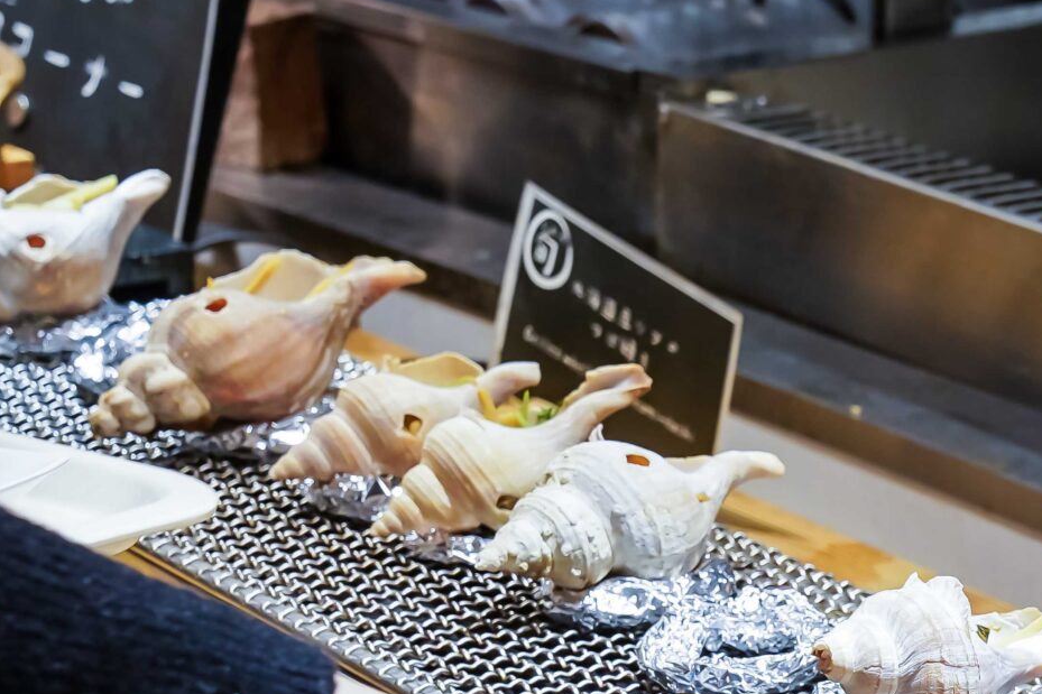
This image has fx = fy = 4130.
Depth of point (513, 73) from the viewer?
A) 1.1 m B) 0.5 m C) 4.3 m D) 2.1 m
D) 2.1 m

Depth of point (704, 678) from the viewer?
A) 0.7 m B) 1.4 m
B) 1.4 m

Depth of the conch shell @ (247, 345) from the viewer?
A) 3.2 m B) 1.6 m C) 6.4 m
B) 1.6 m

Depth of the white plate @ (40, 472) from the viewer?
A) 2.8 m B) 1.5 m C) 5.0 m
B) 1.5 m

Depth of point (196, 414) from the viewer?
A) 1.1 m B) 1.7 m
B) 1.7 m

Depth of point (715, 110) from the viewer?
A) 2.0 m B) 0.6 m C) 1.1 m
A) 2.0 m

I need the actual distance from the white plate @ (40, 472) to point (704, 678), not the on-screen one.
A) 2.7 m B) 0.6 m C) 0.3 m D) 1.3 m
C) 0.3 m

